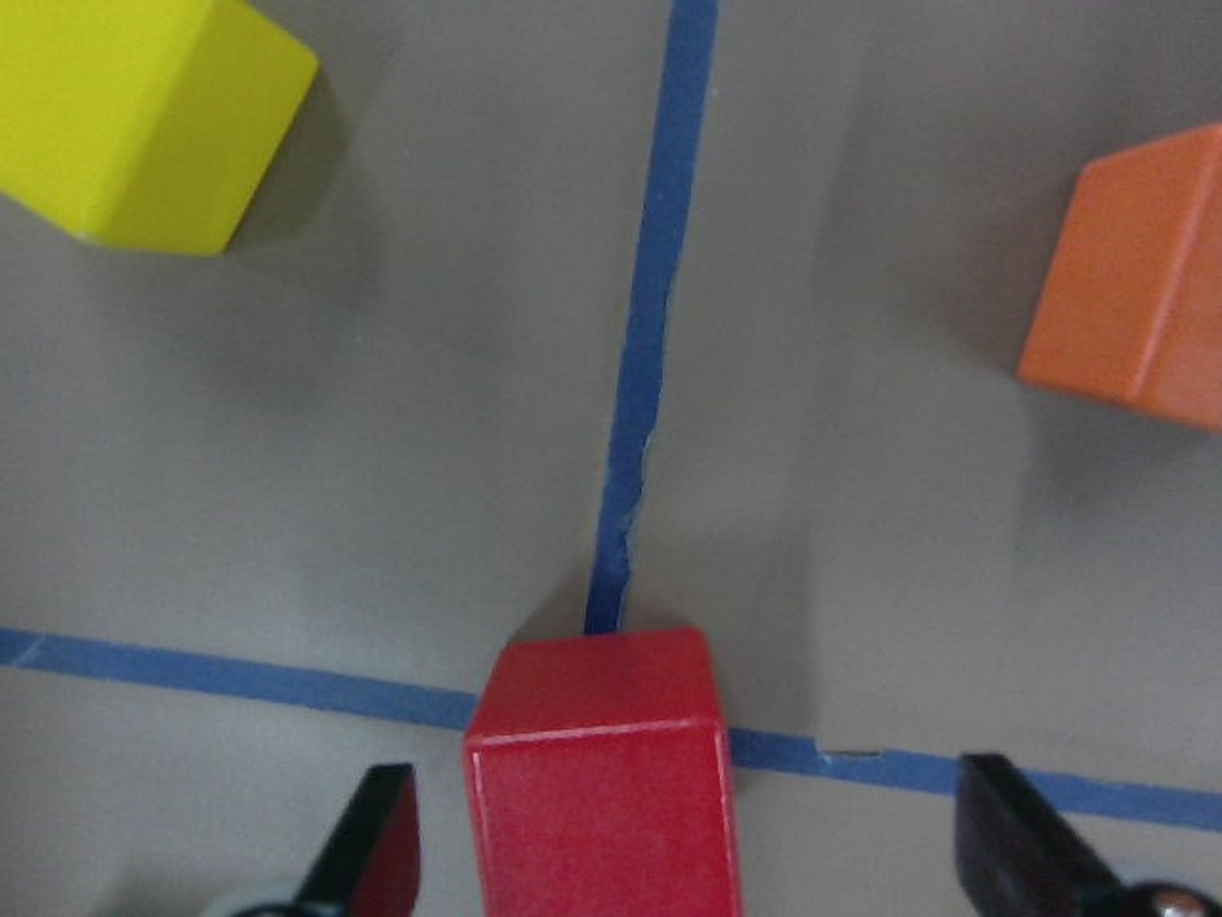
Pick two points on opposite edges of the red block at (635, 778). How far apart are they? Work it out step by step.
Actual size ≈ 4.8 cm
Edges: (469, 791), (728, 771)
Size in pixels = sqrt((728 - 469)^2 + (791 - 771)^2) = 260 px
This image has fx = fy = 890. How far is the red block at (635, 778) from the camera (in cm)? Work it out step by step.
Depth = focal length * actual size / size in pixels = 890 * 4.8 / 260 = 16.4 cm
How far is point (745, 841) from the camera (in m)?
0.219
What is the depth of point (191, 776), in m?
0.221
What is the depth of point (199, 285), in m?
0.201
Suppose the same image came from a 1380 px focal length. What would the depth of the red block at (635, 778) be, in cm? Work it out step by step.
Depth = focal length * actual size / size in pixels = 1380 * 4.8 / 260 = 25.5 cm
